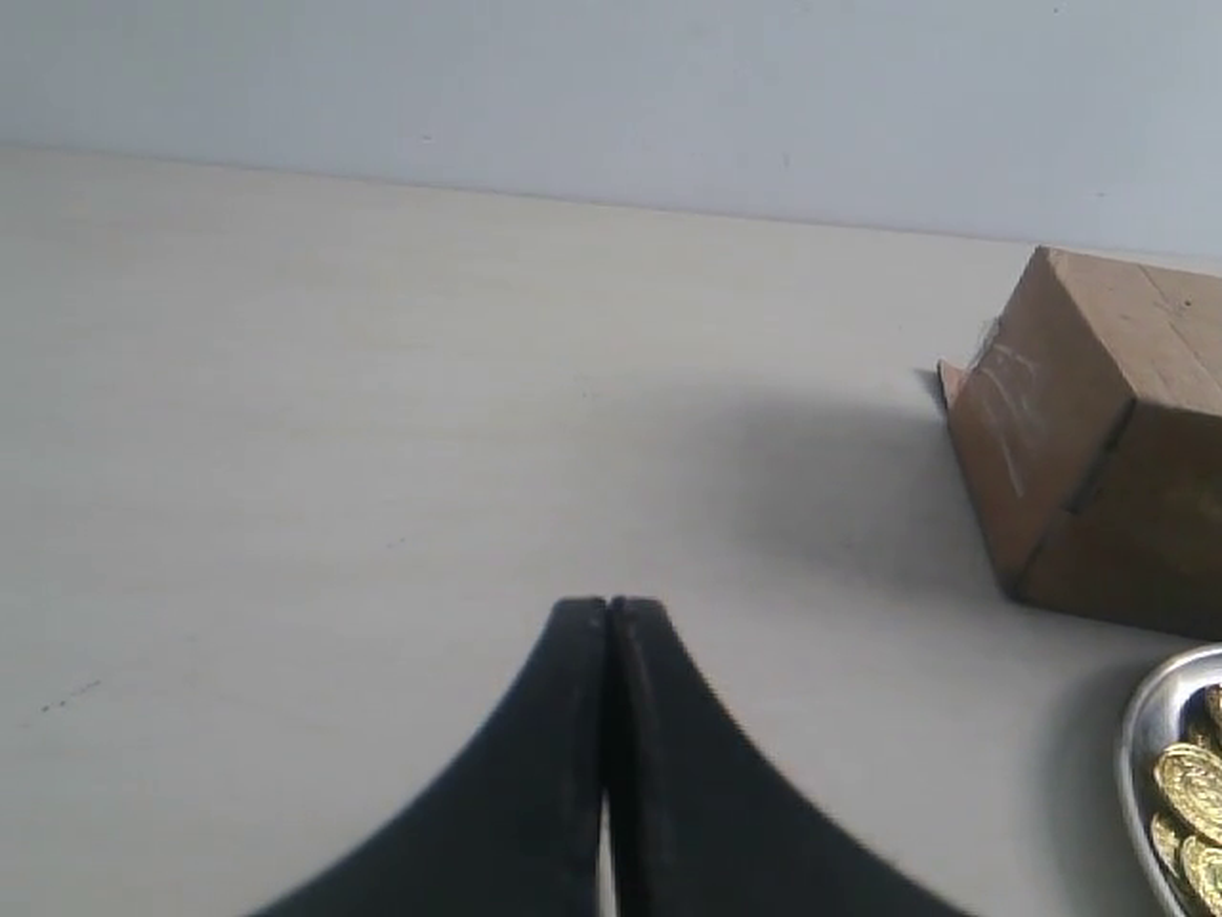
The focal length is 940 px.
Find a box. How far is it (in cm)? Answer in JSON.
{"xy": [1098, 449], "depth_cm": 34.9}
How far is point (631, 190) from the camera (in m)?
0.686
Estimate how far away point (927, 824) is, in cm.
30.7
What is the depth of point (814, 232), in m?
0.694
